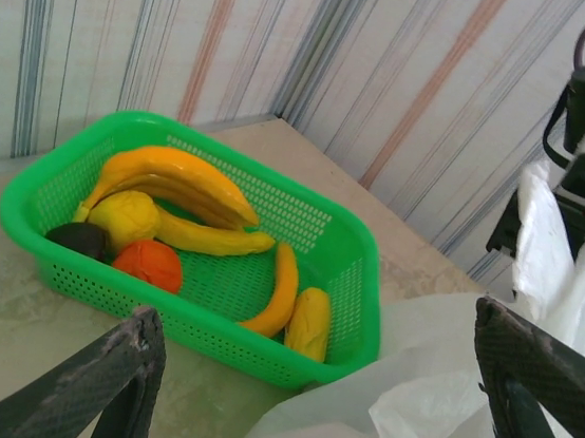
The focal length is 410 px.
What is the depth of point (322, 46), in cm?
88.7
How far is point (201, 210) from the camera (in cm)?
53.1
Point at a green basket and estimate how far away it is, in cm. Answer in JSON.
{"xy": [225, 290], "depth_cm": 48.9}
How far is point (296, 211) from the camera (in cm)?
57.0
